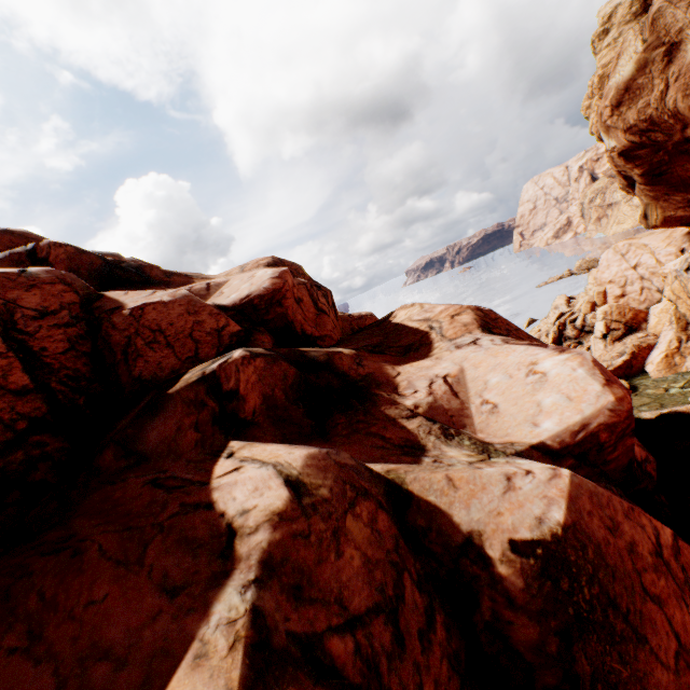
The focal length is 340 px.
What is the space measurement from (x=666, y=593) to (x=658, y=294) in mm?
37619

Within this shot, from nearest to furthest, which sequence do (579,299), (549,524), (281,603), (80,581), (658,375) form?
(281,603)
(80,581)
(549,524)
(658,375)
(579,299)

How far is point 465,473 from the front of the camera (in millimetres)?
8477

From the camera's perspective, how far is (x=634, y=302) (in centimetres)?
3638

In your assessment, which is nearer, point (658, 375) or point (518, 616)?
point (518, 616)

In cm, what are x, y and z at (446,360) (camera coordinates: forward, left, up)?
(1555, -459, -70)

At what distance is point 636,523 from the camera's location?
26.4 feet

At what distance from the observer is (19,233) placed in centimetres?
2350

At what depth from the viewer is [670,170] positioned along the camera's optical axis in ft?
77.5

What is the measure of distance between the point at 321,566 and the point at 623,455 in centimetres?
1091

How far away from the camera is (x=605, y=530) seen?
7.52 metres

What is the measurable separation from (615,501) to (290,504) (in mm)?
7627

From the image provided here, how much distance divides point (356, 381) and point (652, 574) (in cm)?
1003

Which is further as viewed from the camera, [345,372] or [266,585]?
[345,372]

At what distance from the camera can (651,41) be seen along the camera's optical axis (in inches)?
779

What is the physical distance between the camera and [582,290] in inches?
2511

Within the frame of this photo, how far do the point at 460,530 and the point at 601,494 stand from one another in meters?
3.60

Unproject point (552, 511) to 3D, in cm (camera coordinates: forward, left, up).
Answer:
(742, -446, -358)

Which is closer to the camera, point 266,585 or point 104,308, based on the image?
point 266,585

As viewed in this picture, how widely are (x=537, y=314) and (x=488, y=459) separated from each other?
62.0 metres

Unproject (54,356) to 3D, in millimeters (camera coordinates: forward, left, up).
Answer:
(12938, 10896, -425)

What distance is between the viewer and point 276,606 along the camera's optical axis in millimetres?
5078

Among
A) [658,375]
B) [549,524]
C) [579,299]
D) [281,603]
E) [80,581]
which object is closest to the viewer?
[281,603]
